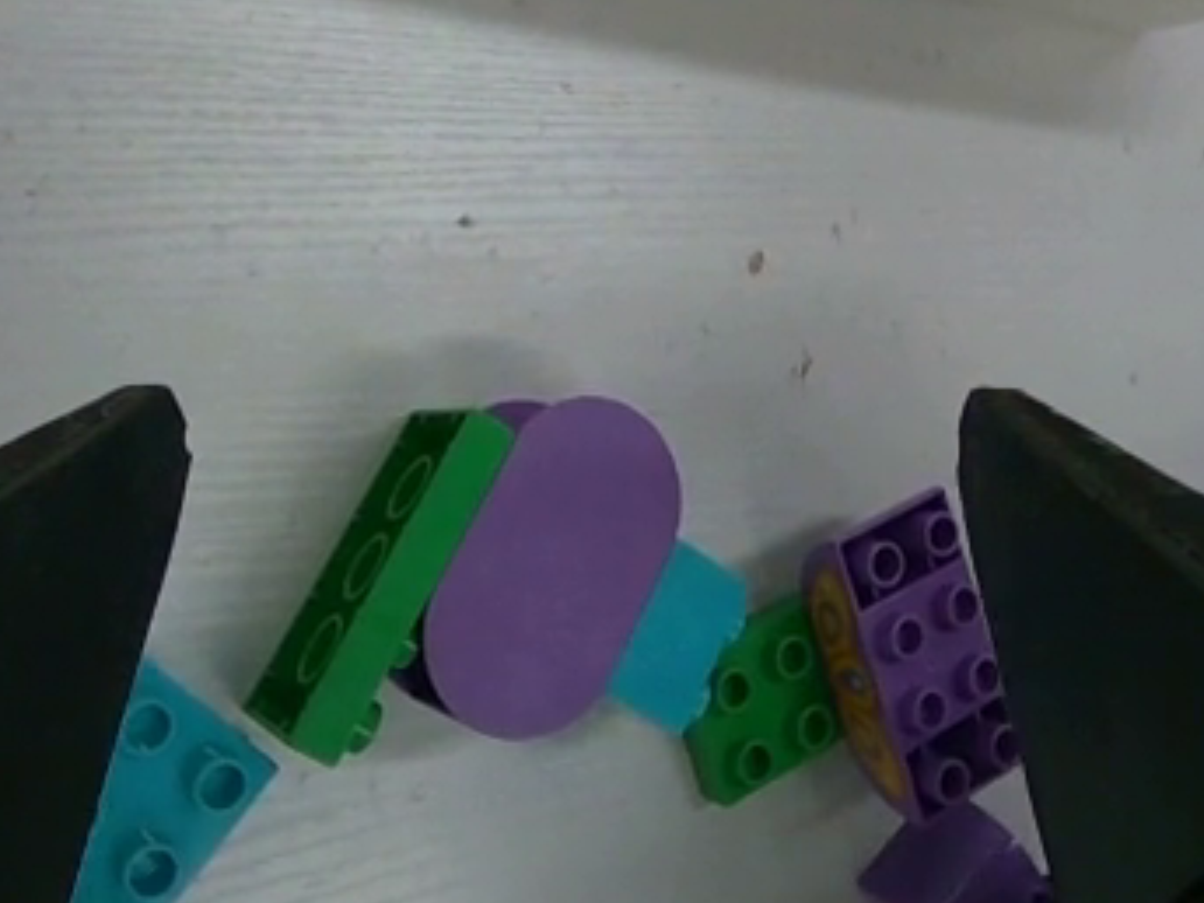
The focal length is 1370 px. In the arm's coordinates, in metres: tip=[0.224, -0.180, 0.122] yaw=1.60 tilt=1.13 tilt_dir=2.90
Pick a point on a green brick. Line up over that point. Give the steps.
Green brick: at (320, 687)
Going straight down, the gripper lands at: (299, 453)
Gap right in the picture ≈ -0.003 m
Gap up in the picture ≈ -0.039 m
Picture right, in the arm's axes = (cos(yaw), sin(yaw)) = (cos(1.60), sin(1.60)) = (-0.029, 1.000)
Picture up, in the arm's axes = (-sin(yaw), cos(yaw)) = (-1.000, -0.029)
Move = gap right · picture right + gap up · picture up = -0.003 · (-0.029, 1.000) + (-0.039) · (-1.000, -0.029) = (0.039, -0.002) m
Target = tip + move = (0.224, -0.180) + (0.039, -0.002) = (0.263, -0.182) m
Distance to move = √(0.039² + (-0.002)²) = 0.039 m
Lined up to begin with (within 0.02 m)? 0.039 ≥ 0.02, so no
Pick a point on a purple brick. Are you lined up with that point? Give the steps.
Purple brick: at (964, 897)
Going straight down, the gripper lands at: (299, 453)
Gap right in the picture ≈ 0.135 m
Gap up in the picture ≈ -0.092 m
Picture right, in the arm's axes = (cos(yaw), sin(yaw)) = (cos(1.60), sin(1.60)) = (-0.029, 1.000)
Picture up, in the arm's axes = (-sin(yaw), cos(yaw)) = (-1.000, -0.029)
Move = gap right · picture right + gap up · picture up = 0.135 · (-0.029, 1.000) + (-0.092) · (-1.000, -0.029) = (0.088, 0.138) m
Target = tip + move = (0.224, -0.180) + (0.088, 0.138) = (0.312, -0.042) m
Distance to move = √(0.088² + 0.138²) = 0.164 m
Lined up (within 0.02 m)? 0.164 ≥ 0.02, so no
